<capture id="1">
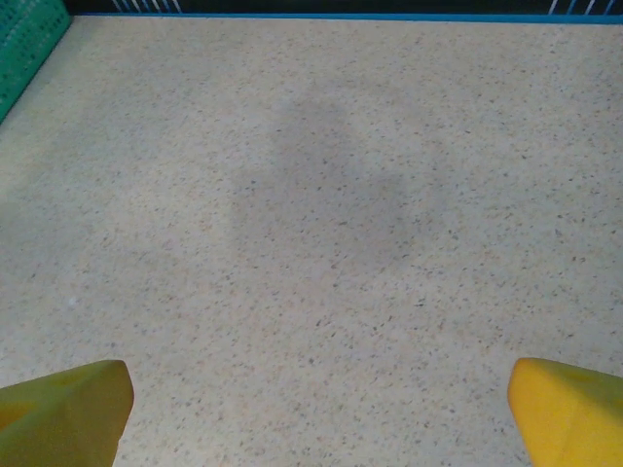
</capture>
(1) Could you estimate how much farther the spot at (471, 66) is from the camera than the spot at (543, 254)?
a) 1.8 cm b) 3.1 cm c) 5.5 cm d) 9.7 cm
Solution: d
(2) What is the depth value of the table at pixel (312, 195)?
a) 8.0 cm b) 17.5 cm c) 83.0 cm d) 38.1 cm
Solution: d
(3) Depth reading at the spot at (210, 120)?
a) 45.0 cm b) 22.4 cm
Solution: a
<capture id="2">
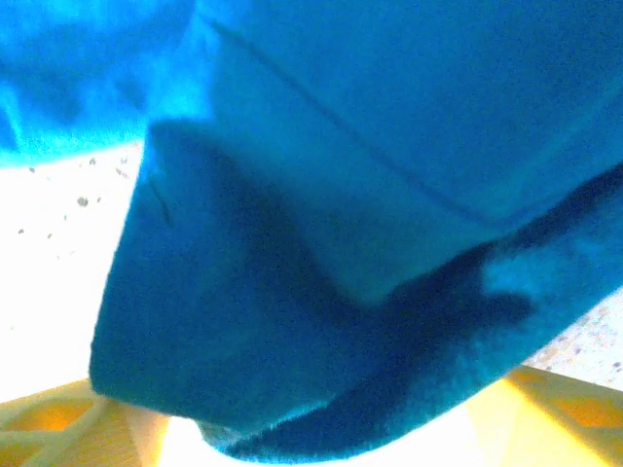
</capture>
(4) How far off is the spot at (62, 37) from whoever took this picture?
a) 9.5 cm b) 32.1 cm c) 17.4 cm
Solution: a
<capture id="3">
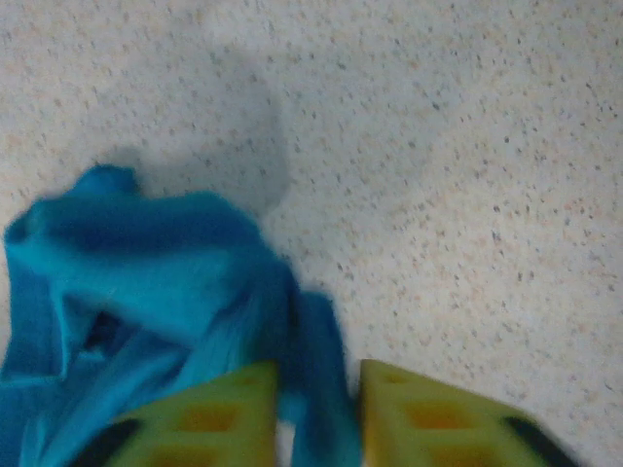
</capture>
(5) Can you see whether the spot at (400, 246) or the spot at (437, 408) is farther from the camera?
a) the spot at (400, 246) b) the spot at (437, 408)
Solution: a
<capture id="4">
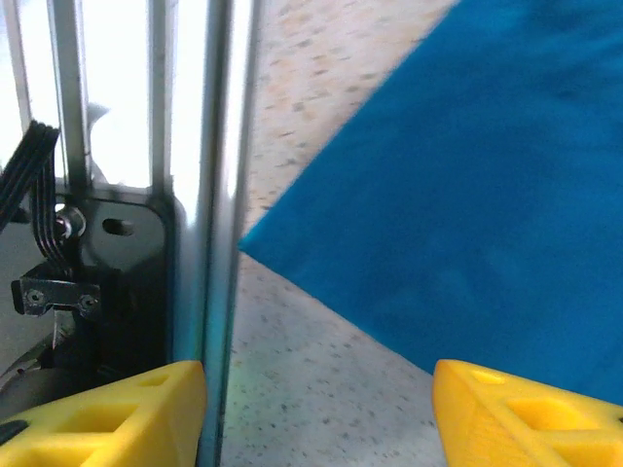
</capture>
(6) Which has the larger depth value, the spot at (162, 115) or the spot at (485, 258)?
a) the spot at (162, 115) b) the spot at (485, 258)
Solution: b
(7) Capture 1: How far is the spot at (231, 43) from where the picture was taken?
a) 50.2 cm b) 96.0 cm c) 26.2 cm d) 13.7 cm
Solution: a
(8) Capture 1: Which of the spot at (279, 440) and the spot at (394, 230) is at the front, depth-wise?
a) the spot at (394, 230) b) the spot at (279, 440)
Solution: b
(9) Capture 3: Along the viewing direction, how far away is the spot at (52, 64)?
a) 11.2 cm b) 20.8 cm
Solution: b
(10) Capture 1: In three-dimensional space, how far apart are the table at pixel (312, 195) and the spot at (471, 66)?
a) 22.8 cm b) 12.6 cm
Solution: a
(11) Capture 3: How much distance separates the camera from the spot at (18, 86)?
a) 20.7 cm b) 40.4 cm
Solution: a
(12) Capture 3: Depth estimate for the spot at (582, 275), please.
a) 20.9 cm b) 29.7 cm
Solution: a
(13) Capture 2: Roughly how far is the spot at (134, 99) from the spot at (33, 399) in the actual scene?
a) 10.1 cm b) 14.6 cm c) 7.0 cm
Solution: c
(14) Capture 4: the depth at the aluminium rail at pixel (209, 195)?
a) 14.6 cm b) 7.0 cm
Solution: a
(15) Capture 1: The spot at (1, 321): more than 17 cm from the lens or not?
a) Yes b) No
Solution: a
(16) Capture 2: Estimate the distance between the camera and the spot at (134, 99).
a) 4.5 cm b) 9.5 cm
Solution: b
